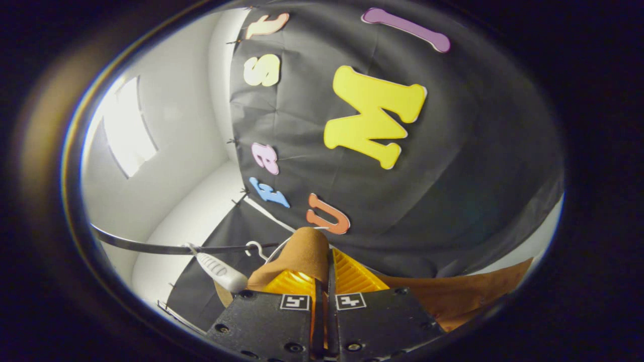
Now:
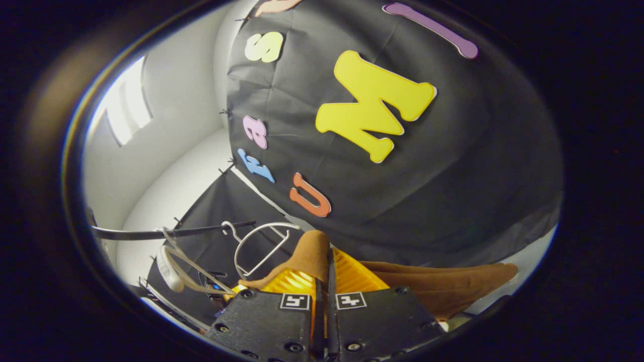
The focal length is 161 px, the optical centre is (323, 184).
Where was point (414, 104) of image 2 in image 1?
[410, 106]
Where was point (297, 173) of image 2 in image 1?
[311, 193]
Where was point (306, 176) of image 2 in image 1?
[321, 195]
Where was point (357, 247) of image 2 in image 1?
[381, 258]
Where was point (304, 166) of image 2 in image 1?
[318, 185]
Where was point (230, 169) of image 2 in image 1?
[243, 199]
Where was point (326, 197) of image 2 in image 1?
[343, 213]
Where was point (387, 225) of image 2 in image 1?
[408, 231]
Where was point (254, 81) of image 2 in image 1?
[258, 106]
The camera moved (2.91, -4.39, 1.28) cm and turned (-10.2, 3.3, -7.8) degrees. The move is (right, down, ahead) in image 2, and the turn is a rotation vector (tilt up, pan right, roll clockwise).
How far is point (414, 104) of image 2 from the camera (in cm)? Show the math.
Same point in image 1: (410, 106)
Lens distortion: too large to triangulate
Depth by eye ≈ 31.6 cm
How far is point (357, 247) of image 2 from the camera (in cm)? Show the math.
Same point in image 1: (381, 258)
Lens distortion: too large to triangulate
Depth by eye ≈ 102.4 cm
